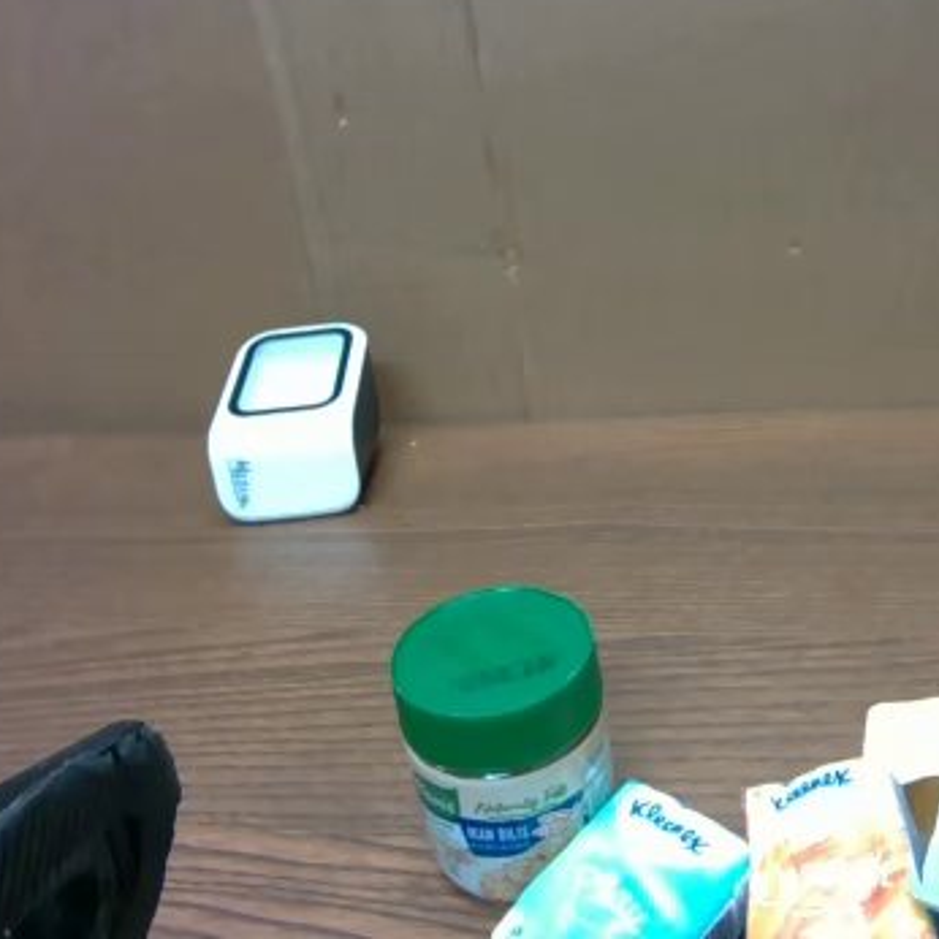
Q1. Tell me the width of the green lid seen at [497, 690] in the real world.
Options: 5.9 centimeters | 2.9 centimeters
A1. 5.9 centimeters

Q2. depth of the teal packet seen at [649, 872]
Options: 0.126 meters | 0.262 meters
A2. 0.262 meters

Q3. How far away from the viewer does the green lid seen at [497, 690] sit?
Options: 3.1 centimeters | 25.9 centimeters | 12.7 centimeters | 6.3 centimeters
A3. 25.9 centimeters

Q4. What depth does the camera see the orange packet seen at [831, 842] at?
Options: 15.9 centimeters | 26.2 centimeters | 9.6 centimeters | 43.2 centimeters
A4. 26.2 centimeters

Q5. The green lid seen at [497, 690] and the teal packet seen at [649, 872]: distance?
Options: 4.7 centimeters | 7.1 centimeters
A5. 7.1 centimeters

